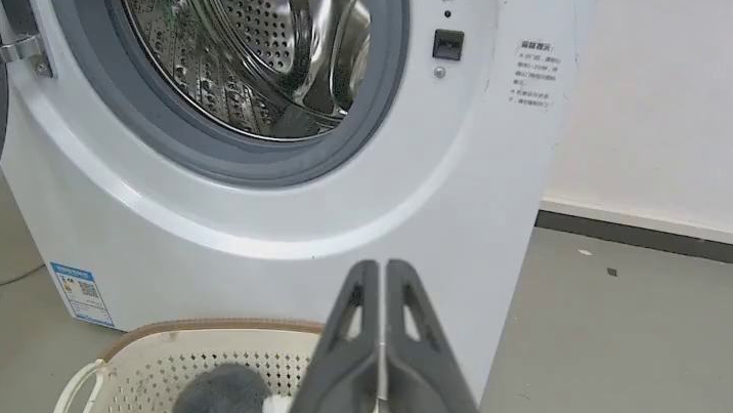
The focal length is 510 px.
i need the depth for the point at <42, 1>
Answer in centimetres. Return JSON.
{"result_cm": 48.4}

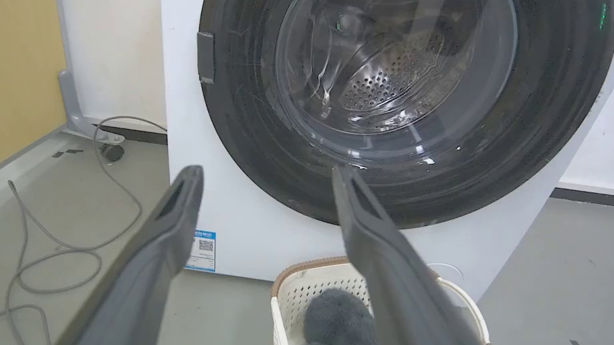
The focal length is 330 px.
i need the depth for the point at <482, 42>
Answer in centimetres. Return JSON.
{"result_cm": 43.7}

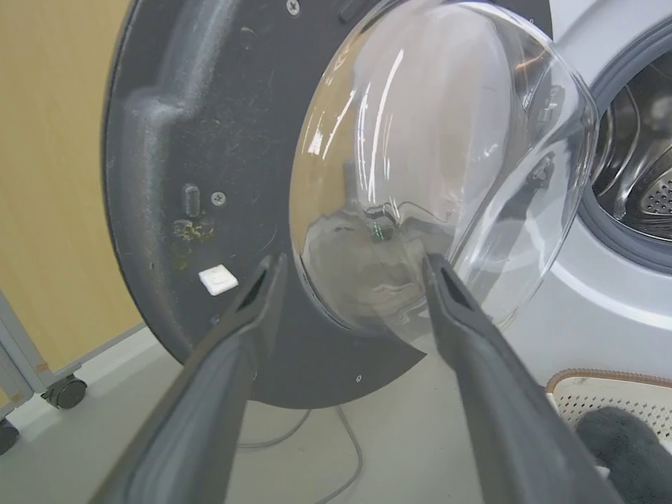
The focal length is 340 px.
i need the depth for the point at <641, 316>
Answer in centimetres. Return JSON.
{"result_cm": 46.8}

